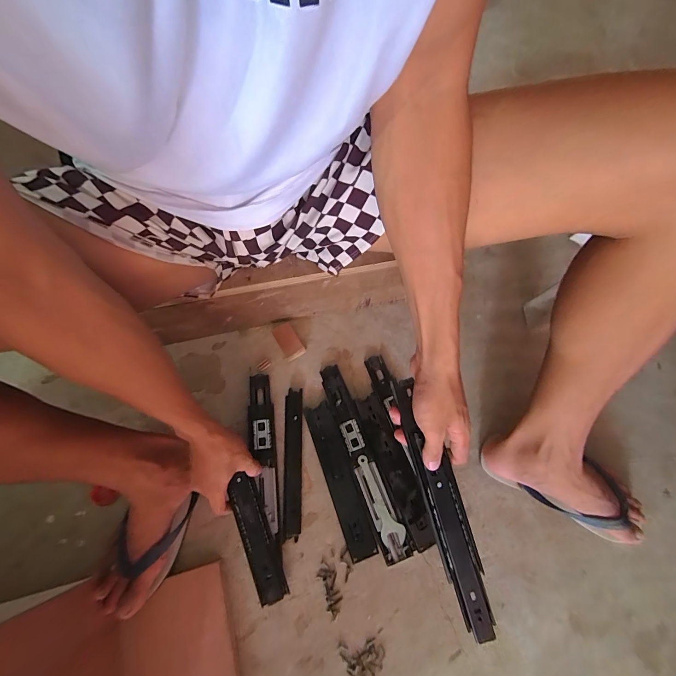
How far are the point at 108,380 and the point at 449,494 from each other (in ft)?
1.284

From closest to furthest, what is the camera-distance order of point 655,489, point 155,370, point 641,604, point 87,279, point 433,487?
point 87,279 → point 155,370 → point 433,487 → point 641,604 → point 655,489

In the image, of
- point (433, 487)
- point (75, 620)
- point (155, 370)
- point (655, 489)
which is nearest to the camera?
point (155, 370)

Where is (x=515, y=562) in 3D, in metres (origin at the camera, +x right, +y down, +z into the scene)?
(0.276, 0.351, 0.526)

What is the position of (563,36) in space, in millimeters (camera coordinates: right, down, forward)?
(651, -872, 973)

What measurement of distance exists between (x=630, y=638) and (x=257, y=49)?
843 millimetres

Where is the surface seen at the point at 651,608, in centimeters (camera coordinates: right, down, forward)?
(47.7, 41.2, 51.3)

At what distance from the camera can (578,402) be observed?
0.418 meters

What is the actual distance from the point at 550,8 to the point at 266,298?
4.169ft

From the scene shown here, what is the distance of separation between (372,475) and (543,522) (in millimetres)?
287

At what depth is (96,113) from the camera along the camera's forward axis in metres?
0.208

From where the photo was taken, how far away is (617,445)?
60.0 cm

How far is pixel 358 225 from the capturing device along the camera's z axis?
39.0cm

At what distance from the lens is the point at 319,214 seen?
38.7 cm

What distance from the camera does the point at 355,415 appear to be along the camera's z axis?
582 millimetres

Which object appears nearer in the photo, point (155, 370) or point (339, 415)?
point (155, 370)

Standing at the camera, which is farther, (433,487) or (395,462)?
(395,462)

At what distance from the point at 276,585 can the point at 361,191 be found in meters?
0.563

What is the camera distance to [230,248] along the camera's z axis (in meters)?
0.363

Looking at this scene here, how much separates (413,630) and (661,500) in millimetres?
464

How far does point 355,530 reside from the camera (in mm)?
529

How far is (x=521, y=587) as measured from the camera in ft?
1.695
